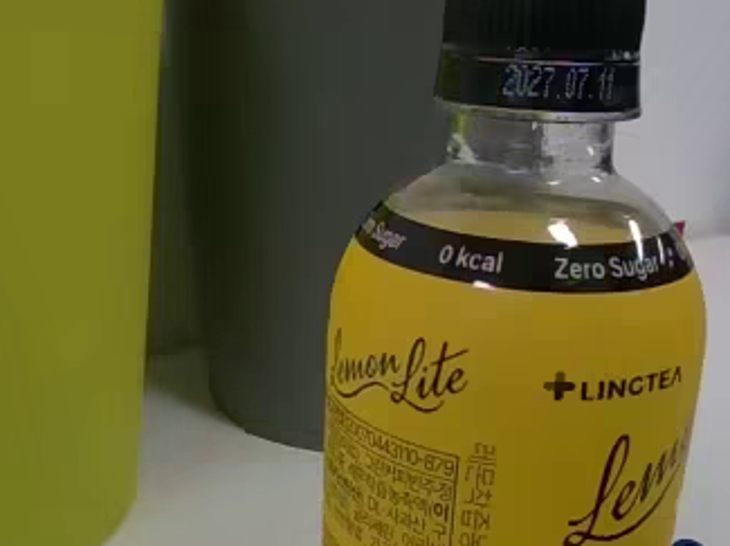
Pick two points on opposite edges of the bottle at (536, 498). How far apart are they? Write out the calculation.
True size: about 5.9 cm
Endpoints: (324, 491), (677, 503)
Apparent size = sqrt((677 - 324)^2 + (503 - 491)^2) = 353 px
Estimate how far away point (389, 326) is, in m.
0.132
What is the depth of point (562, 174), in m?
0.132
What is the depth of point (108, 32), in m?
0.269
